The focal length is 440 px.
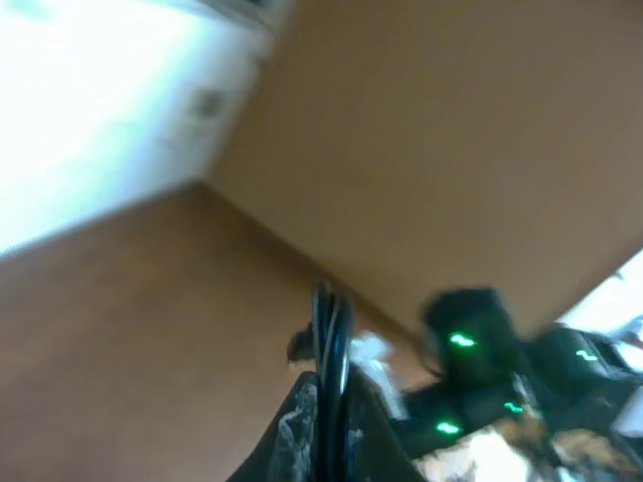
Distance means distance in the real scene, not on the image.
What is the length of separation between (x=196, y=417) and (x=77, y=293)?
230 mm

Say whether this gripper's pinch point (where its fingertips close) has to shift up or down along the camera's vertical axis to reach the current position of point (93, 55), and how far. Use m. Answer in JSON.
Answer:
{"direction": "up", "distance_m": 0.233}

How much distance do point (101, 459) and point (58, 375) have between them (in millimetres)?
109

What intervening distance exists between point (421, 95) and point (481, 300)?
59.2 centimetres

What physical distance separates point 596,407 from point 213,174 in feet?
2.880

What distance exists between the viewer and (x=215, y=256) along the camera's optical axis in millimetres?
821

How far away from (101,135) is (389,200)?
22.31 inches

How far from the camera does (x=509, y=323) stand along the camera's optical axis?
34.9cm

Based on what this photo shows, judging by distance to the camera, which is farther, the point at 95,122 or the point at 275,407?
the point at 275,407

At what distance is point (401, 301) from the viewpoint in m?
1.009

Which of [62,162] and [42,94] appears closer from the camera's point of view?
[42,94]

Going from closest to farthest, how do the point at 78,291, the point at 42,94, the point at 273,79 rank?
the point at 42,94 < the point at 78,291 < the point at 273,79

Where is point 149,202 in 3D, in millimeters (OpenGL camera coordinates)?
(-323, 72, -833)

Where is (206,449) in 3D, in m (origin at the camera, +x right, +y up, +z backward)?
(-0.136, -0.248, -0.521)

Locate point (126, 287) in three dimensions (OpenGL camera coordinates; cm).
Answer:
(-28.6, -6.8, -64.9)

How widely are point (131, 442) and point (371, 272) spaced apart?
0.634 metres

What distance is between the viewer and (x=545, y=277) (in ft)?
2.951

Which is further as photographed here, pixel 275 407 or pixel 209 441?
pixel 275 407

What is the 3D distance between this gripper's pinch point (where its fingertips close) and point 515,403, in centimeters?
32.4

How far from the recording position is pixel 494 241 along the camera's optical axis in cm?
90.5

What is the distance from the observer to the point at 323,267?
3.355 feet

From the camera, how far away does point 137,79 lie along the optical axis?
0.565 m

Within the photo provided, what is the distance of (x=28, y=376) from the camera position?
1.563 feet

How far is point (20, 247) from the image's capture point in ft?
1.903

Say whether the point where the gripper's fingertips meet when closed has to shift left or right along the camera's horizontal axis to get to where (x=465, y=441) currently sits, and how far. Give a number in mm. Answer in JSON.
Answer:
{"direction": "right", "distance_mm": 121}

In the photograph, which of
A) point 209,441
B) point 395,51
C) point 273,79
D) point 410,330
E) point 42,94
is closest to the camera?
point 42,94

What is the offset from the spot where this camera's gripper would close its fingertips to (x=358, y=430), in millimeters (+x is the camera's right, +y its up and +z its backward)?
(3, 4, 27)
